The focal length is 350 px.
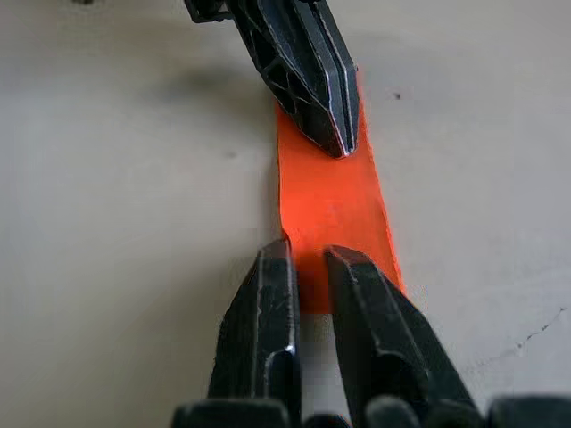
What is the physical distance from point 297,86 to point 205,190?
4.8cm

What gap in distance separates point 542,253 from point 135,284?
13.6 centimetres

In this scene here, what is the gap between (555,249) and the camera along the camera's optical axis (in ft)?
0.402

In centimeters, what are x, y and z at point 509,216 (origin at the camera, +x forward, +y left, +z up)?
(12.8, -8.3, -0.2)

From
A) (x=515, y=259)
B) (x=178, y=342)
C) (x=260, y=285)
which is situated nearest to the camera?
(x=260, y=285)

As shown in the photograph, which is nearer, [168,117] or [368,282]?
[368,282]

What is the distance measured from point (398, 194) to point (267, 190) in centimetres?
4.8

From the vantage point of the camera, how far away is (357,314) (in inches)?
2.75

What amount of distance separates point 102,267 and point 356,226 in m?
0.080

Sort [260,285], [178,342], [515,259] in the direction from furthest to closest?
[515,259]
[178,342]
[260,285]

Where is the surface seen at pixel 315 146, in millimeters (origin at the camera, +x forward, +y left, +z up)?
(133, -11, 25)

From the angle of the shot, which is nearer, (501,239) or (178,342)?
(178,342)

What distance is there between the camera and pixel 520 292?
112 millimetres

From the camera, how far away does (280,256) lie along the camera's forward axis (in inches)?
3.29

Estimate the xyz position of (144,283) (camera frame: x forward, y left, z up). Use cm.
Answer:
(10.3, 4.2, -2.1)

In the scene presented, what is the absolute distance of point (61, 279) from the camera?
102 millimetres

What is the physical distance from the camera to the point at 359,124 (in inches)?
5.56

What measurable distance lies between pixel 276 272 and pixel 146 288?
47 millimetres

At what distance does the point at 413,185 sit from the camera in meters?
0.131

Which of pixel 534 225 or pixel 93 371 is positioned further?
pixel 534 225

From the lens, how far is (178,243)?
4.37 inches

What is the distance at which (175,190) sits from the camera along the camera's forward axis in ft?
0.398

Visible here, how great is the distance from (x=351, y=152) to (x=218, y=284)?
6.6 cm
